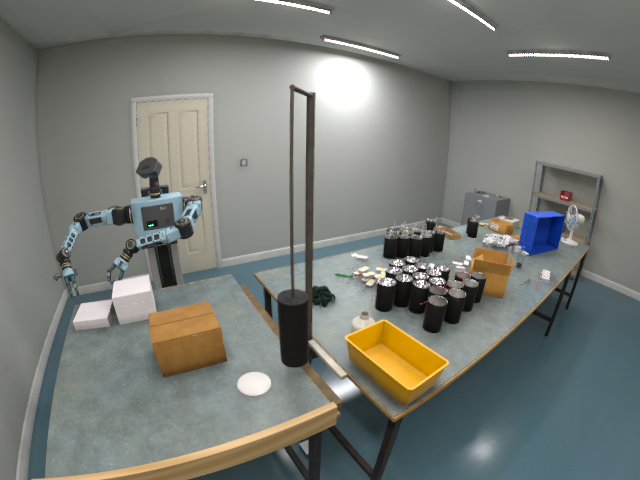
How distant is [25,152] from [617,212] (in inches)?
269.95

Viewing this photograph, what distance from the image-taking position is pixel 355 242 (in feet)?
14.926

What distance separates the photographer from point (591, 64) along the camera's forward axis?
79.23 inches

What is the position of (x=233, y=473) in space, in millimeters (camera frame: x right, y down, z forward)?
(-451, 1217, 1232)

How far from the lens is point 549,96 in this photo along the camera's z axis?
10.916 ft

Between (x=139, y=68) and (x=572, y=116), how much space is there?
5.524 metres

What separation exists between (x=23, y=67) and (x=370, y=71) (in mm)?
4211

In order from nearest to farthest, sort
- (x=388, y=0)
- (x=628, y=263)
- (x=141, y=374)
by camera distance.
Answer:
(x=141, y=374)
(x=388, y=0)
(x=628, y=263)

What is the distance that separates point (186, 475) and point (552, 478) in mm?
1852

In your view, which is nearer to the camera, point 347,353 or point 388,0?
point 347,353

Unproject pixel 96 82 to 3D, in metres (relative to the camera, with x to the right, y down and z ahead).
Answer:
(-2.257, -1.591, 2.232)

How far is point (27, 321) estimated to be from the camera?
1557 millimetres

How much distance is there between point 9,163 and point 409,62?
4944 millimetres

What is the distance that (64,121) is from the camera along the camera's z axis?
85.53 inches

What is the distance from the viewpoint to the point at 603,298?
2728 millimetres

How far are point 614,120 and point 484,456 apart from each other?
4.360 metres

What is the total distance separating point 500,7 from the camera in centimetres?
160.1

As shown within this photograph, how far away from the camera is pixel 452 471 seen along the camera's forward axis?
1214 mm

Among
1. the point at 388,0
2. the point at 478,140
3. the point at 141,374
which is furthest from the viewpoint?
the point at 478,140

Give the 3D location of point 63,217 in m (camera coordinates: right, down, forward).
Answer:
(-2.711, -0.238, 2.444)

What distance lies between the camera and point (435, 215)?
5554mm
